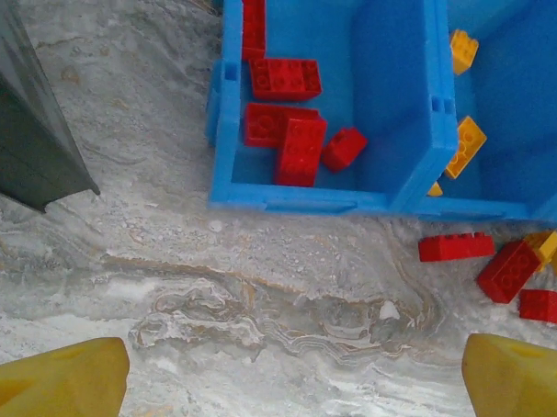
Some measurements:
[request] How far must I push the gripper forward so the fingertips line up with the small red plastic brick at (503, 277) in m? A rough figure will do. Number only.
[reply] 0.23
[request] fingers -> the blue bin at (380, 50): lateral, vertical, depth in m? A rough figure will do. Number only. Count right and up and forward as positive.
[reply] [+0.08, +0.07, +0.28]
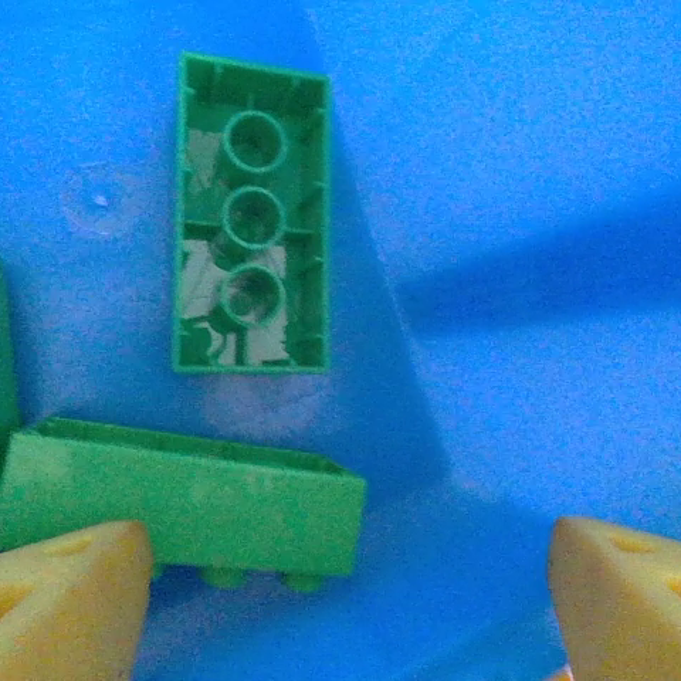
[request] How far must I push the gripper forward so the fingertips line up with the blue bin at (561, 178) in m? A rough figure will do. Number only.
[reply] 0.04
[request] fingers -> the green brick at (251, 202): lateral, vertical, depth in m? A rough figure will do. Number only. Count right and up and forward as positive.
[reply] [-0.02, +0.05, +0.05]
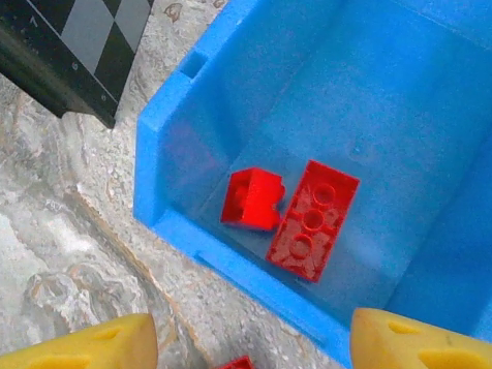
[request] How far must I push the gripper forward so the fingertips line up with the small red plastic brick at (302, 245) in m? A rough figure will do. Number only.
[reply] 0.12
